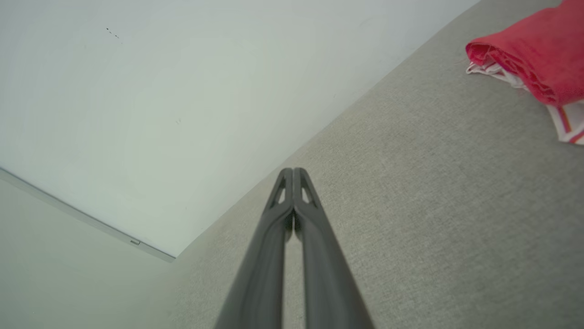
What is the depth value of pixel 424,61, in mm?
Its depth is about 344 mm.

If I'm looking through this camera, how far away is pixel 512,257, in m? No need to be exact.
0.13 m, roughly.

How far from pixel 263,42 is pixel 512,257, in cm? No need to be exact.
approx 59 cm

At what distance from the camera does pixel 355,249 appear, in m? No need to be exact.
I'd say 0.22 m.

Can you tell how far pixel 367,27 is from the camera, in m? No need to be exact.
About 0.54 m.

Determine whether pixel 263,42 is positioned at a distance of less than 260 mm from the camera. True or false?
false

